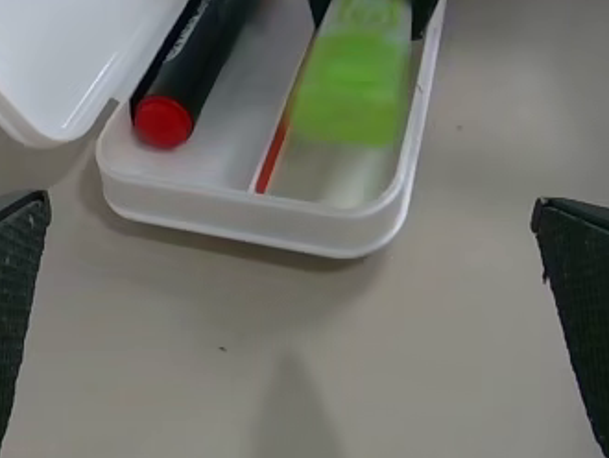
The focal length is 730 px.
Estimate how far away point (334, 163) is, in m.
0.213
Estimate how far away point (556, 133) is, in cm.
21.7
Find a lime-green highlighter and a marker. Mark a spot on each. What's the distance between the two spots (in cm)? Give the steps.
Lime-green highlighter: at (353, 85), depth ≈ 20.3 cm
Marker: at (178, 95), depth ≈ 21.4 cm
Difference across the image ≈ 5.0 cm
Depth difference = 21.4 - 20.3 = 1.1 cm
Straight-line distance = sqrt(difference across the image^2 + depth difference^2) = sqrt(5.0^2 + 1.1^2) = 5.1 cm
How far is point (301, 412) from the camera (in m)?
0.162
